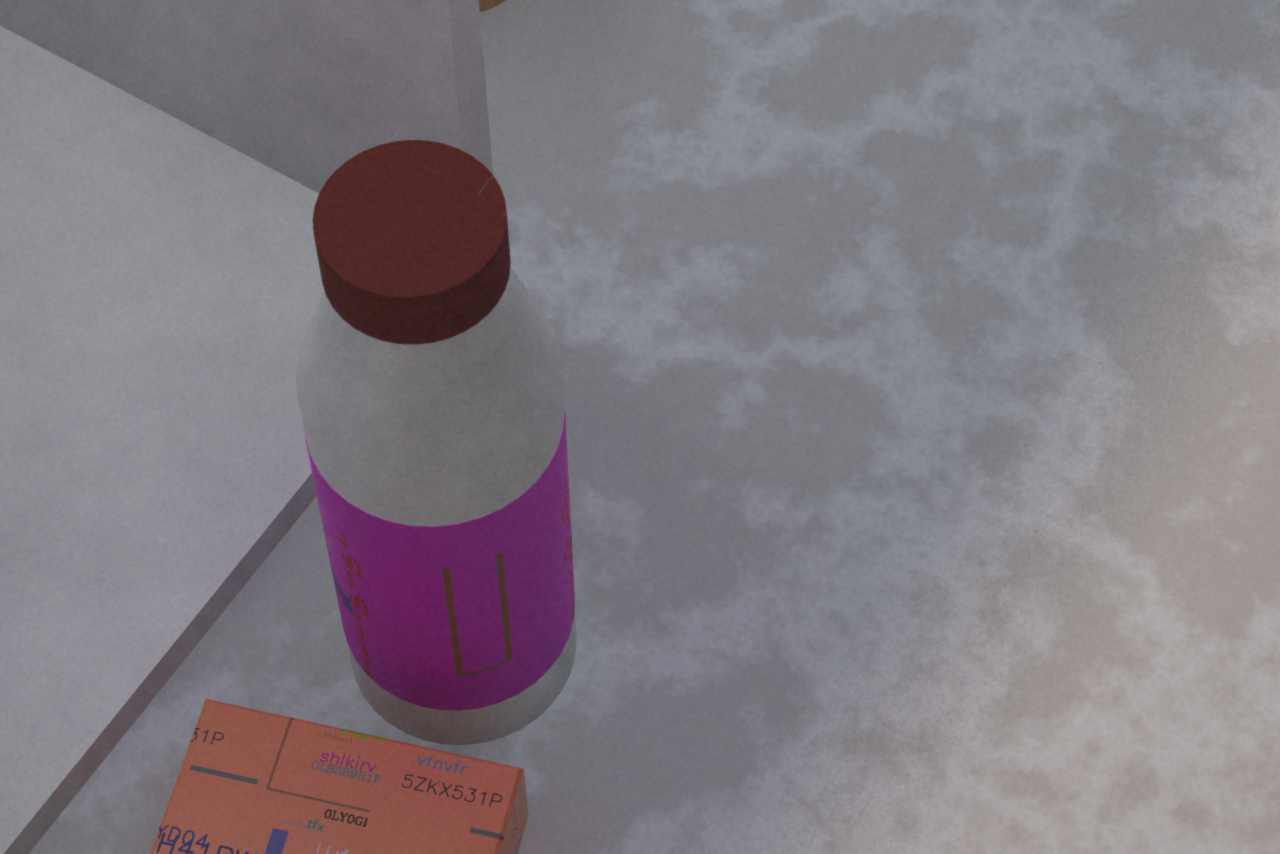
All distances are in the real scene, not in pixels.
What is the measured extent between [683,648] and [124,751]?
0.11m

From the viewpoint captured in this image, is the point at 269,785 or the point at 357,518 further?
the point at 269,785

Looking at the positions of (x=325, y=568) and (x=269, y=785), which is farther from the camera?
(x=325, y=568)

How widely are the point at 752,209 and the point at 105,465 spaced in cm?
14.8

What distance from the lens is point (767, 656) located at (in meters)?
0.56

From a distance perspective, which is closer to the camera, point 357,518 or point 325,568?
point 357,518

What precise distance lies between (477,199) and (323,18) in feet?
0.40

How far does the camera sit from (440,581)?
49.4cm

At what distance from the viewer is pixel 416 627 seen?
0.51 m

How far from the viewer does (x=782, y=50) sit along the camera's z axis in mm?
640

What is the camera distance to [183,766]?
523mm

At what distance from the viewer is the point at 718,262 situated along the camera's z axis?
60.9 cm

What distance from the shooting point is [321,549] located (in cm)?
57.2

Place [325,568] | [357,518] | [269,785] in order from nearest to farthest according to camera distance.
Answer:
1. [357,518]
2. [269,785]
3. [325,568]

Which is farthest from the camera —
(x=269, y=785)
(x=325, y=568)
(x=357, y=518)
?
(x=325, y=568)

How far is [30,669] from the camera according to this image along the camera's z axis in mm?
548

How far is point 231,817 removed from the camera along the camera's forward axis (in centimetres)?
51.7

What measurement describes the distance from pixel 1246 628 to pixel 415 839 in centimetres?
16.9

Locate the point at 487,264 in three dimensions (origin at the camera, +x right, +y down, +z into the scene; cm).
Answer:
(-2.3, -2.5, 43.8)

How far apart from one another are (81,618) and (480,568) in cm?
10.2

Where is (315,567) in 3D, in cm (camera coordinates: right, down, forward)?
(-6.5, 2.8, 57.0)

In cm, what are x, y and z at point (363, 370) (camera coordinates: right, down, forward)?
(-4.4, -0.9, 45.5)

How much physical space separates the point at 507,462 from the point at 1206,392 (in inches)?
7.26
